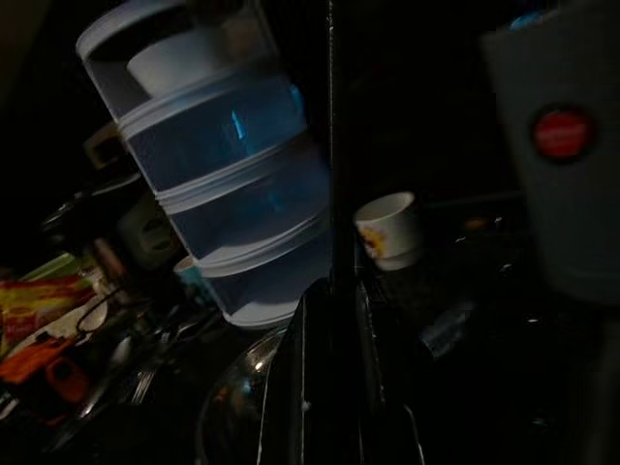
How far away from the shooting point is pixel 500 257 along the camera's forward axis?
46.1cm

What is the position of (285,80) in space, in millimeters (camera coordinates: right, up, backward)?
(-35, 214, -565)

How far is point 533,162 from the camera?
32.0 centimetres

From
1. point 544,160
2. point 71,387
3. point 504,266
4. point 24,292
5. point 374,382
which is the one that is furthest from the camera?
point 24,292

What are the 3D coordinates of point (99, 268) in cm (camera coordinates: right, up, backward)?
(-42.9, -8.4, -79.1)

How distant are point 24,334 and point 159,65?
76.3cm

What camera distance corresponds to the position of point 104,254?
769mm

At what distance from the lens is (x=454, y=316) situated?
1.331ft

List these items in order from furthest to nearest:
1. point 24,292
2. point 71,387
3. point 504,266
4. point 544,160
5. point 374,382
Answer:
point 24,292 → point 71,387 → point 504,266 → point 544,160 → point 374,382

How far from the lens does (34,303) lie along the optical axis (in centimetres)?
93.2

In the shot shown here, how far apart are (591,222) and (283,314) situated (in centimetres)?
36.2

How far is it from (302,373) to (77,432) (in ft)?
2.066

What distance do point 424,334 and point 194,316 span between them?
0.464m

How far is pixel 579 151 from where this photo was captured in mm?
289

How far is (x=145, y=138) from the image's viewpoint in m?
0.524

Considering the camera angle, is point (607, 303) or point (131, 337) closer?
point (607, 303)

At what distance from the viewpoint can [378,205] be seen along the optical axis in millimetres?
602

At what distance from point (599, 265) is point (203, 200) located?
1.412 feet

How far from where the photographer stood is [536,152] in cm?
31.4

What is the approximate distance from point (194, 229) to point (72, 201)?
31.6cm

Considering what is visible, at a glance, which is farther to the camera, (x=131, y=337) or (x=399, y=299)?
(x=131, y=337)

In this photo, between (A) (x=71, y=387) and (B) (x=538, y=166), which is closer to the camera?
(B) (x=538, y=166)

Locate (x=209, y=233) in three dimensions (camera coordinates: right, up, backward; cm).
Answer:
(-14.6, -0.9, -56.9)
